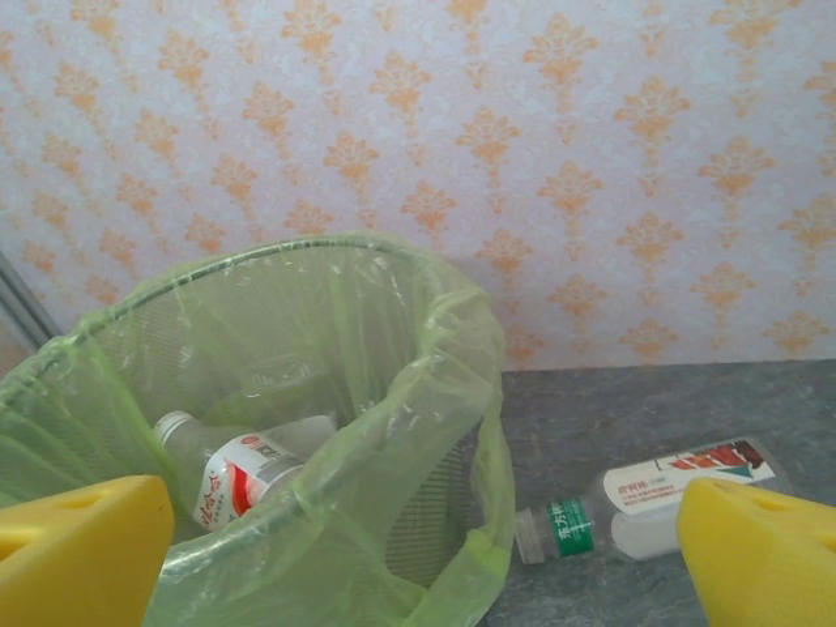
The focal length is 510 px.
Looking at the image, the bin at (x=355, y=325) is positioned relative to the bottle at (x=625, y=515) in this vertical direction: up.
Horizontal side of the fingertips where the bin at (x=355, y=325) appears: left
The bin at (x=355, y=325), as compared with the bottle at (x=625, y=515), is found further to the left in the image.
